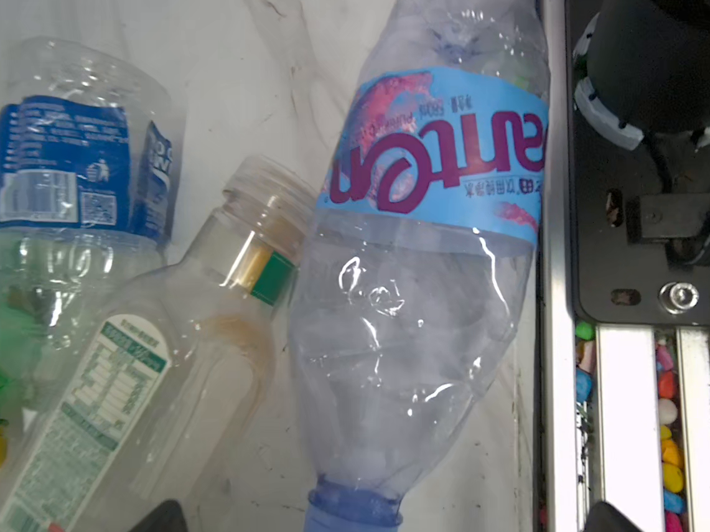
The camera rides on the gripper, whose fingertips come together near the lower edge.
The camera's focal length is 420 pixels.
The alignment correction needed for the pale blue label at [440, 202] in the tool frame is 1.6 cm right and 4.9 cm up.
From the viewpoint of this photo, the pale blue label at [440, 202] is 13.8 cm away.
